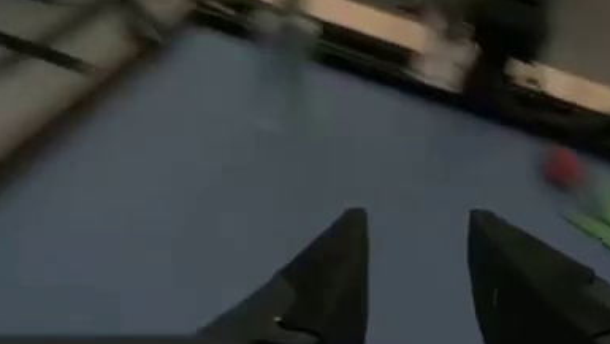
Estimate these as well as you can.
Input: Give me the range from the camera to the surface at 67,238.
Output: About 16.6 in
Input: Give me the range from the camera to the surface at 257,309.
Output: About 2.7 in
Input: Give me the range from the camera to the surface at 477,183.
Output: About 20.6 in
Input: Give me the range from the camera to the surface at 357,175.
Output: About 20.1 in
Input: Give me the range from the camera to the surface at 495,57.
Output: About 22.1 in
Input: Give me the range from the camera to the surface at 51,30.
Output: About 82.8 in
